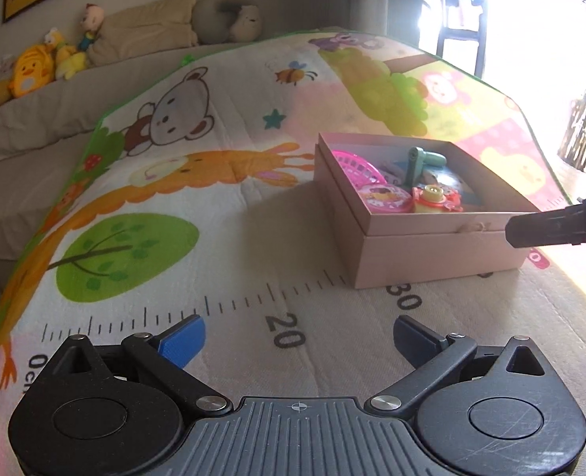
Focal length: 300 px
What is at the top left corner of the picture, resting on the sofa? Some soft toys, mostly yellow and orange, are resting there.
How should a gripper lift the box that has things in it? Hold it firmly by its sides or rim and keep it level so that nothing inside spills out.
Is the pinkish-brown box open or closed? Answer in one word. Open
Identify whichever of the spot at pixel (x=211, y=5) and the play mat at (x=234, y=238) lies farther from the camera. The spot at pixel (x=211, y=5)
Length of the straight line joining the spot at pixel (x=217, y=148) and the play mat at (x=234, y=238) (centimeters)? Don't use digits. Thirty-one centimetres
